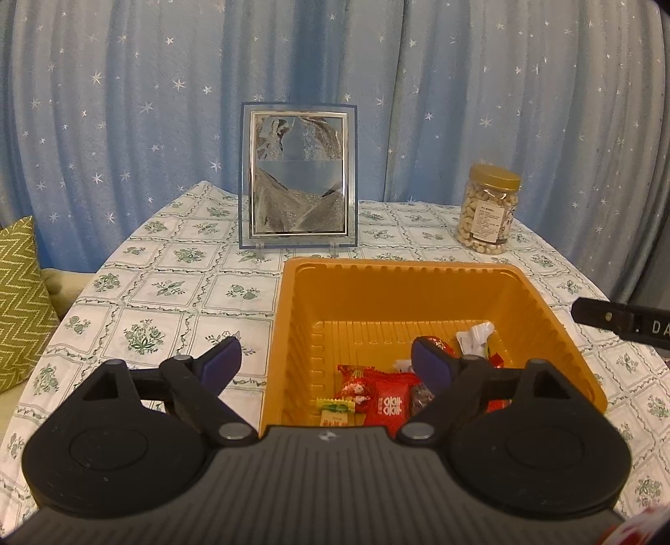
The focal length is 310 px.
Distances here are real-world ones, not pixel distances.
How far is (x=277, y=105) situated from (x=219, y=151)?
0.949ft

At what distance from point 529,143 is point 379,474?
0.966 meters

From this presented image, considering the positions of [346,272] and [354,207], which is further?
[354,207]

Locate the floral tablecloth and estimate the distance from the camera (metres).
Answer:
[168, 289], 0.361 metres

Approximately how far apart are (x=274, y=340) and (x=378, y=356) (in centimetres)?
12.1

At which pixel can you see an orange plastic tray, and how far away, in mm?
[402,289], 327 mm

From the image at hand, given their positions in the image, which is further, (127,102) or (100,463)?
(127,102)

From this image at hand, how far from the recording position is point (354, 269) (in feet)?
1.046

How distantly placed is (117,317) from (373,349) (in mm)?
294

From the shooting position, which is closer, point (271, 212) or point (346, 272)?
point (346, 272)

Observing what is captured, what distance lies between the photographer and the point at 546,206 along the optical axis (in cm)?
81.4

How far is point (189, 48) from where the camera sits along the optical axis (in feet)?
1.701

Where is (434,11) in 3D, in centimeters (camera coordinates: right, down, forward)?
(24.6, -57.6, 50.3)

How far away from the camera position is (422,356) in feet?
0.396

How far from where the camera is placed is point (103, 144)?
59.0 centimetres

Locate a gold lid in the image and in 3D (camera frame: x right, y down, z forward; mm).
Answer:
(495,177), at (275, -142, 444)

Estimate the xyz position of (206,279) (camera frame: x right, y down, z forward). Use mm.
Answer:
(-157, 18, 387)

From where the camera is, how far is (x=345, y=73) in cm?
55.3

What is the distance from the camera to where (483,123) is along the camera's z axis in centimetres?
64.5

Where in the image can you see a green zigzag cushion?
(21, 294)

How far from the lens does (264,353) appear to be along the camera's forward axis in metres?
0.293
